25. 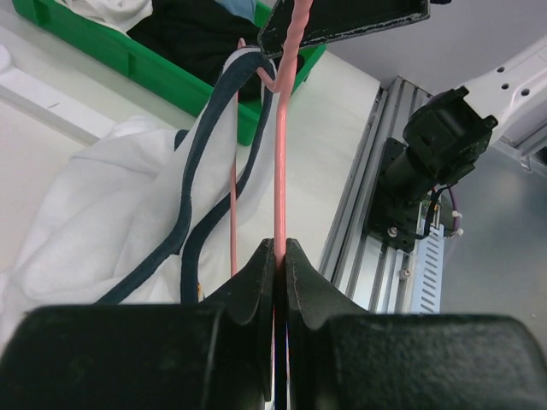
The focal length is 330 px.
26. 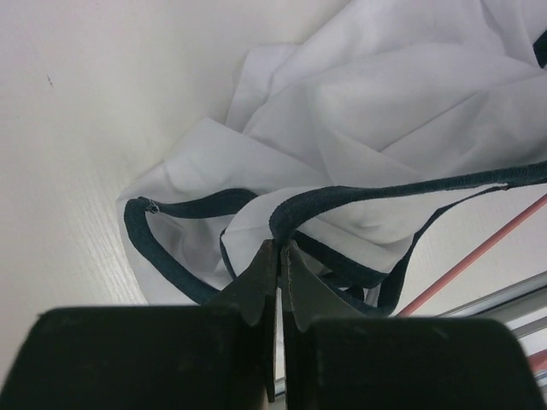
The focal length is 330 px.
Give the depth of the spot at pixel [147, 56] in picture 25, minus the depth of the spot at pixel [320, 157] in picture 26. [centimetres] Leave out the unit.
19.5
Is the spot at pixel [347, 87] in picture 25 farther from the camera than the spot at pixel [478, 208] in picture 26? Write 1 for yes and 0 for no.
1
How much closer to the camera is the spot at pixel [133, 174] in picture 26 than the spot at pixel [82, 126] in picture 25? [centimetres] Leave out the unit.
10.3
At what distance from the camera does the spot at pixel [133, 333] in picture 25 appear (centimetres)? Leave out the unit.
3.2
